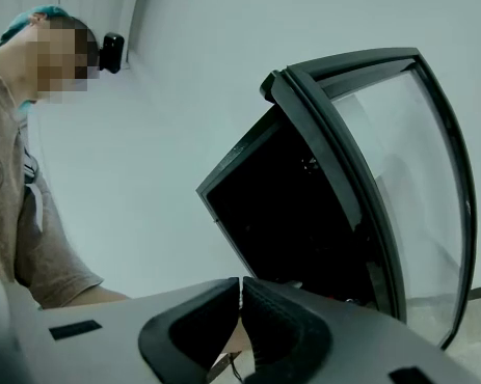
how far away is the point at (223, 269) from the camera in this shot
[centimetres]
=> roughly 101.9 centimetres
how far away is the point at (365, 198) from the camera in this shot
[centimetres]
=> roughly 11.7 centimetres
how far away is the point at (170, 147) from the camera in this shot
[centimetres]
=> roughly 108.5 centimetres
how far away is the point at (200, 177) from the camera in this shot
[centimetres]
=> roughly 106.9 centimetres
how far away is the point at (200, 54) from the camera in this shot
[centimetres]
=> roughly 67.3 centimetres
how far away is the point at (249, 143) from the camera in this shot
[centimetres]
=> roughly 24.4 centimetres
